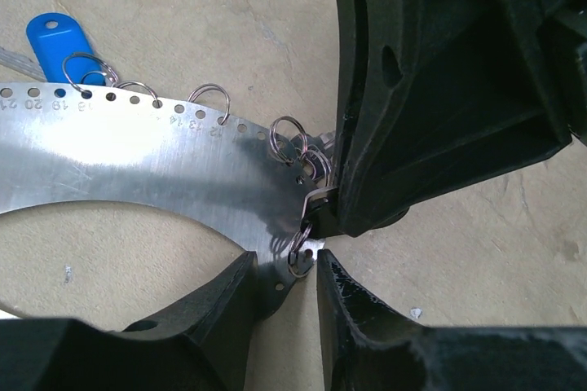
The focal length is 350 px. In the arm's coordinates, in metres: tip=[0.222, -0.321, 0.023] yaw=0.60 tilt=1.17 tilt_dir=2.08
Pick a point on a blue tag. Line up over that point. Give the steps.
Blue tag: at (57, 38)
Going straight down, the gripper lands at: (284, 261)
Offset right in the picture ~ -0.108 m
Offset up in the picture ~ 0.095 m
Picture right, in the arm's axes = (cos(yaw), sin(yaw)) = (cos(0.60), sin(0.60)) = (0.825, 0.565)
Picture up, in the arm's axes = (-sin(yaw), cos(yaw)) = (-0.565, 0.825)
Move = offset right * picture right + offset up * picture up = -0.108 * (0.825, 0.565) + 0.095 * (-0.565, 0.825) = (-0.143, 0.017) m
Goal = tip + move = (0.222, -0.321) + (-0.143, 0.017) = (0.079, -0.304) m
Distance to move = sqrt((-0.143)**2 + 0.017**2) = 0.144 m
Lined up to begin with (within 0.02 m)? 0.144 >= 0.02, so no
